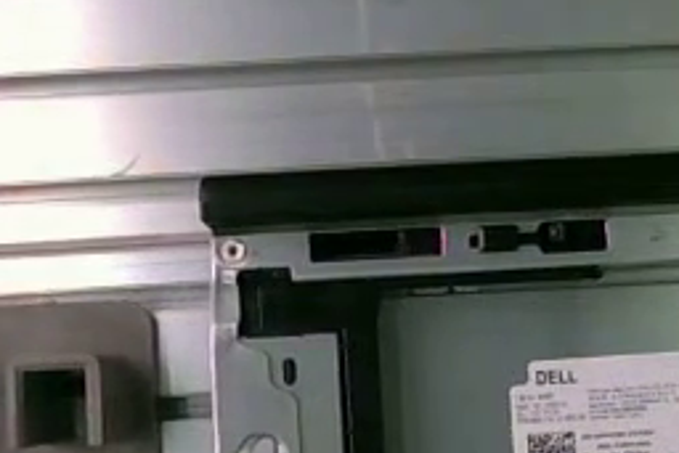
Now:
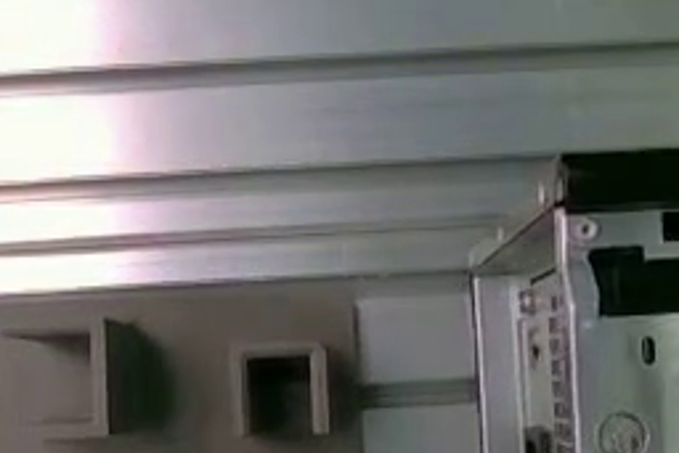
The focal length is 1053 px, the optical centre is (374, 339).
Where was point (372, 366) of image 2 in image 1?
[172, 378]
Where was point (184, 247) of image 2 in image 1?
out of view
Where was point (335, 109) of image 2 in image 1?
[136, 122]
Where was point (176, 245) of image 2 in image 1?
out of view
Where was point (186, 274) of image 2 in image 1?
out of view
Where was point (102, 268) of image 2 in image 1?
out of view
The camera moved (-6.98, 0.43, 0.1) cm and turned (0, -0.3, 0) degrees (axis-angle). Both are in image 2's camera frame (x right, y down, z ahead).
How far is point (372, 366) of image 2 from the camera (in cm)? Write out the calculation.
Match in image 1: (172, 378)
Lens distortion: small
Corrected for the turn = (172, 378) rotated by (0, 0.3, 0) degrees = (178, 378)
Disparity in x = 178 - 372 = -194 px
Pixels from centre = 178 - 374 = -196 px
Depth = (focal length * move right - pixels from centre * move ahead) / disparity = (1053 * (-6.98) - (-196) * 0.1) / (-194) = (-7349.94 - (-19.6)) / (-194) = -7330.34 / (-194) = 37.8 cm
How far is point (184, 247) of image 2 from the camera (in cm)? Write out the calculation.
Match in image 1: out of view, so can't triangulate
Estimated depth: about 37.8 cm
